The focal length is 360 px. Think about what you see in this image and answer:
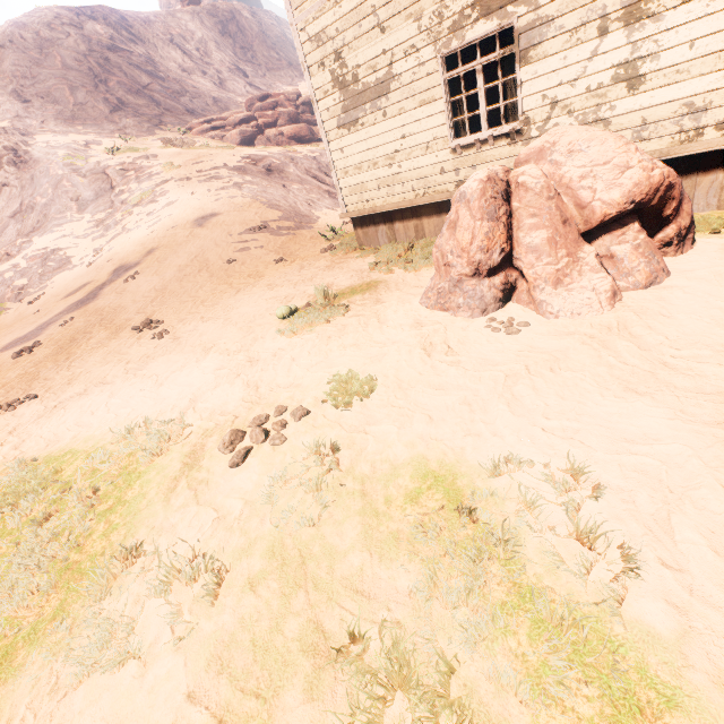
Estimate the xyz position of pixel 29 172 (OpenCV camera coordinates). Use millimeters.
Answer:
(-21253, -12129, 23172)

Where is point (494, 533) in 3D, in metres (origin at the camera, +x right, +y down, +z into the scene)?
(0.77, 0.99, 2.10)

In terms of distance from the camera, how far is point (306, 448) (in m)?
3.33

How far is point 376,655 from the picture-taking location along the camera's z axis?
1.69 meters

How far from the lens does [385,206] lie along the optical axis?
29.0ft

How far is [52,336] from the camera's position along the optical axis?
10.1m

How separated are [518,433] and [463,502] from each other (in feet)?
2.49

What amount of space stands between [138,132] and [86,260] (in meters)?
19.4

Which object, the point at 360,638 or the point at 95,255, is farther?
the point at 95,255

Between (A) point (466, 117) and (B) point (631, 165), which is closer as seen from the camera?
(B) point (631, 165)

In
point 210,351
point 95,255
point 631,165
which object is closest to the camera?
point 631,165

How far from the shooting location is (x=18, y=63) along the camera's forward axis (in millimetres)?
31766

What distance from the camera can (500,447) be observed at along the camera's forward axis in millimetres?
2721

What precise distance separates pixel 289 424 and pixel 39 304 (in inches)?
679

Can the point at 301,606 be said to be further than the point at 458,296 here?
No

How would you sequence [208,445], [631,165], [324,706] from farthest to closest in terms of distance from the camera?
[631,165]
[208,445]
[324,706]

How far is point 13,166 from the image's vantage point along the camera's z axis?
23344 mm

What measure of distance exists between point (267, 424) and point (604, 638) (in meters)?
3.09

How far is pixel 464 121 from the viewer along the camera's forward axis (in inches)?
279

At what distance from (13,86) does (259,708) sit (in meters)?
48.6

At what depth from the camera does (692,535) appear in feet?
6.06

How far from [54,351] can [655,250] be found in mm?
11998

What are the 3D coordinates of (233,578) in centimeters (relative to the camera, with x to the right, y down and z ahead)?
(-84, 142, 237)
